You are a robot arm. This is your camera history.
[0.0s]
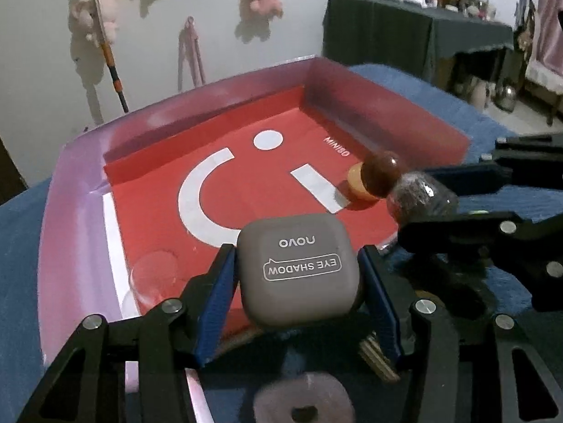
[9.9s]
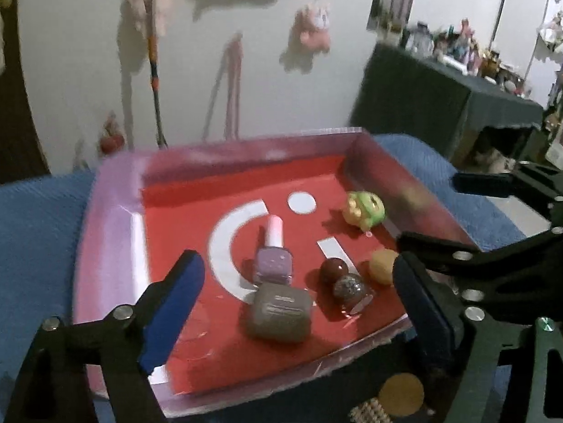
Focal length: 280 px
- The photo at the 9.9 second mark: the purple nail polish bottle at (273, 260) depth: 236 millimeters
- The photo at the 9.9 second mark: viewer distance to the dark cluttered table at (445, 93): 1063 millimeters
